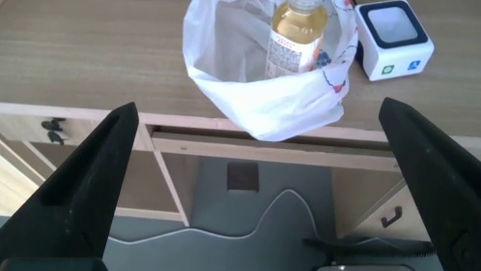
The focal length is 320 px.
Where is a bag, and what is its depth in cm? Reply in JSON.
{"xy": [256, 104], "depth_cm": 35.3}
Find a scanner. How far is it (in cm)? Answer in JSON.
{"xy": [393, 37], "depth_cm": 45.1}
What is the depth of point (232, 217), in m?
1.030
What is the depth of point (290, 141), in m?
0.532
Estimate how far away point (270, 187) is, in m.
1.085
